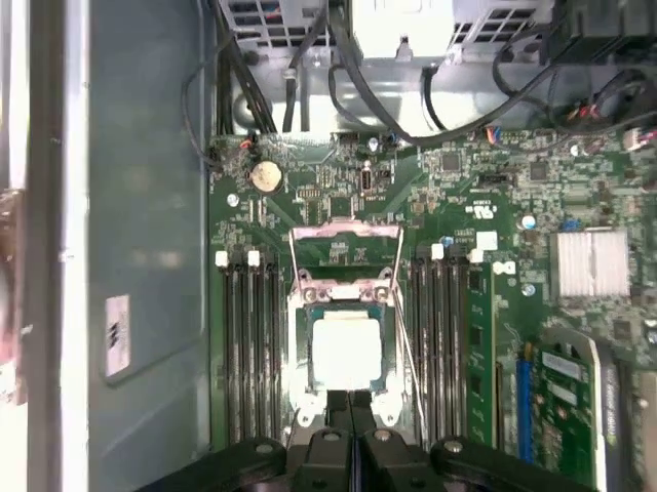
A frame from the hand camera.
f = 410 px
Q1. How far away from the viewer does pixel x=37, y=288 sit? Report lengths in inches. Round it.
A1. 5 inches

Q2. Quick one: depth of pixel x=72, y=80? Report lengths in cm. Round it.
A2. 13 centimeters

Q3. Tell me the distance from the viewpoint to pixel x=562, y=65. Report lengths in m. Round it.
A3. 0.23 meters

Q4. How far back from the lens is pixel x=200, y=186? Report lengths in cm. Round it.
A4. 27 centimeters

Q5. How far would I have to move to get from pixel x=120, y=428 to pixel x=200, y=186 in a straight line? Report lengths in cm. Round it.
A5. 15 centimeters

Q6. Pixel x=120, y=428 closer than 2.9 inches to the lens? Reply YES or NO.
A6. NO

